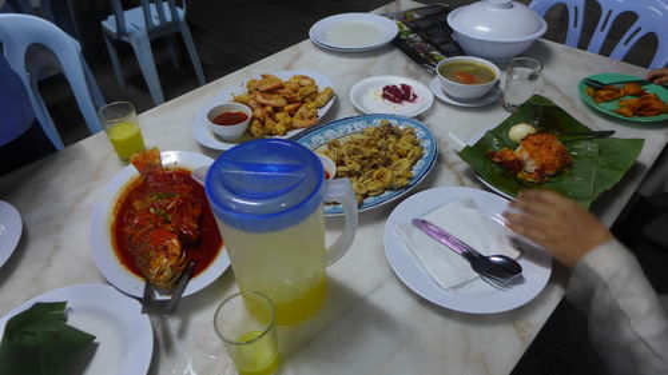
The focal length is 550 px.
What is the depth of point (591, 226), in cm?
78.5
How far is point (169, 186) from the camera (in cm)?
90.0
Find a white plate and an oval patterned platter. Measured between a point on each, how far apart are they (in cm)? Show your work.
White plate: at (477, 287), depth ≈ 74.5 cm
Oval patterned platter: at (358, 126), depth ≈ 104.5 cm
Difference across the image ≈ 29.0 cm
Depth difference = 104.5 − 74.5 = 30.0 cm
Total distance = √(difference across the image² + depth difference²) = √(29.0² + 30.0²) = 41.7 cm
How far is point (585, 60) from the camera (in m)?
1.262
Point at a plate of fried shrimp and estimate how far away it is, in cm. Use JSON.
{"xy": [271, 106], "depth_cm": 109.1}
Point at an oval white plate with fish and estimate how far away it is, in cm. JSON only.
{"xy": [106, 240], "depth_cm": 82.4}
